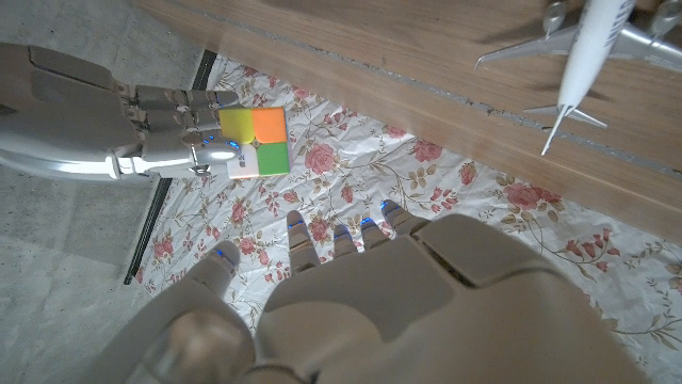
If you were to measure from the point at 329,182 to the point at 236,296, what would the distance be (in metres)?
0.430

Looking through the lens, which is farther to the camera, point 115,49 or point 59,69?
point 115,49

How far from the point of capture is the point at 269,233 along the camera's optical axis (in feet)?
2.250

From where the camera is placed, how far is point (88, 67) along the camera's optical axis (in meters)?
0.192

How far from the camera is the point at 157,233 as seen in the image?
2.938 feet

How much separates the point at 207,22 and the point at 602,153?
2.181 ft

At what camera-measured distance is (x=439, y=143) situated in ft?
1.698

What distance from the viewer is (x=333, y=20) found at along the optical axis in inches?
10.37

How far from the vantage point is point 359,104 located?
52.2 cm

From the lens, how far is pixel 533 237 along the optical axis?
46.1cm

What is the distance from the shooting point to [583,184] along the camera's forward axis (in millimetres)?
353

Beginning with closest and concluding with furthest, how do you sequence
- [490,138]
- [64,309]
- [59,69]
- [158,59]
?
[59,69]
[490,138]
[158,59]
[64,309]

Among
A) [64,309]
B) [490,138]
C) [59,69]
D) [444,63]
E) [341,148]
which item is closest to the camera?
[59,69]

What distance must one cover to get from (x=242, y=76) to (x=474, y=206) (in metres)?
0.728

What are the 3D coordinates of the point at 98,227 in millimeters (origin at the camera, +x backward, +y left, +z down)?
(-813, 808, 94)

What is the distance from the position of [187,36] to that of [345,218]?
69.6 cm

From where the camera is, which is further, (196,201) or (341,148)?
(196,201)

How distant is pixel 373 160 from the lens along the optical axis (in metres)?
0.593

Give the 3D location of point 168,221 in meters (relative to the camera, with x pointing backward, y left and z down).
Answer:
(-0.875, 0.612, 0.080)

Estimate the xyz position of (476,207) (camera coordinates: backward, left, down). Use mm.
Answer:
(-497, -294, 19)

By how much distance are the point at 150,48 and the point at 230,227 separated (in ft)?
1.800

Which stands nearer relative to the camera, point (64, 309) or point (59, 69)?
point (59, 69)

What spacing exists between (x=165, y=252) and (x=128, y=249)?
195 millimetres
